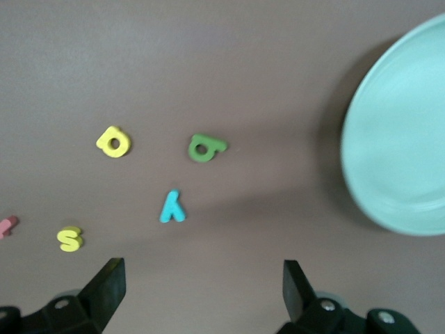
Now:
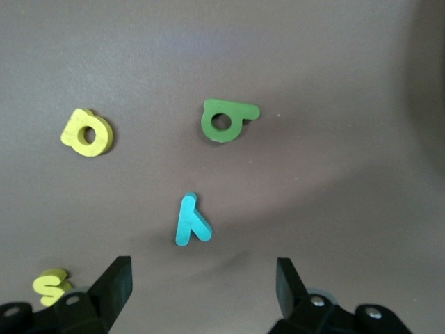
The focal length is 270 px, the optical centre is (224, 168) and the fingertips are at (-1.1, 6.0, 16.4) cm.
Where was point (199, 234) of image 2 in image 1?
[176, 217]
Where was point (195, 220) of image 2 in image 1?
[175, 207]
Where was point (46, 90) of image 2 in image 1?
[92, 110]
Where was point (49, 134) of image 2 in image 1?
[88, 138]
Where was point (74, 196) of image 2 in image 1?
[96, 180]
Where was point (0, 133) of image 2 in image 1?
[55, 132]
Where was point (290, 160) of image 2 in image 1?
[241, 178]
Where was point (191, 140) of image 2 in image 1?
[180, 156]
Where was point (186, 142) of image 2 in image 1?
[177, 157]
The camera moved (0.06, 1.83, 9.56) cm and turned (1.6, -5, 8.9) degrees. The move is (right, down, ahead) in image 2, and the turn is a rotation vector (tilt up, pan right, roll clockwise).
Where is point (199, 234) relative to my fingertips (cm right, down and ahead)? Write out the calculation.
Match in image 1: (176, 217)
Lens distortion: small
With the camera's turn undone = (176, 217) rotated by (-1.6, 5, -8.9) degrees = (208, 229)
Parallax in x = 208 - 199 = 9 px, too small to triangulate
Depth: about 17.1 cm
Right of the camera = (x - centre x) * depth / focal length = (199 - 224) * 17.1 / 270 = -1.6 cm
Down from the camera = (y - centre y) * depth / focal length = (234 - 168) * 17.1 / 270 = 4.2 cm
Offset = (right, down, depth) - fingertips = (-1.6, 4.2, 17.1) - (-1.1, 6.0, 16.4) = (-0.5, -1.8, 0.7) cm
Between the fingers? maybe
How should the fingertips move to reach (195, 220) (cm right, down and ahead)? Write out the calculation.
Match in image 1: (175, 207)
Lens distortion: small
With the camera's turn undone = (175, 207) rotated by (-1.6, 5, -8.9) degrees = (206, 220)
Parallax in x = 206 - 195 = 11 px
Pixels from centre = 206 - 224 = -18 px
Depth = (focal length * move right - pixels from centre * move ahead) / parallax = (270 * 0.06 - (-18) * 9.56) / 11 = (16.2 - (-172.08)) / 11 = 188.28 / 11 = 17.1 cm
Right of the camera = (x - centre x) * depth / focal length = (195 - 224) * 17.1 / 270 = -1.8 cm
Down from the camera = (y - centre y) * depth / focal length = (220 - 168) * 17.1 / 270 = 3.3 cm
Offset = (right, down, depth) - fingertips = (-1.8, 3.3, 17.1) - (-1.1, 6.0, 16.4) = (-0.7, -2.7, 0.7) cm
Between the fingers? no
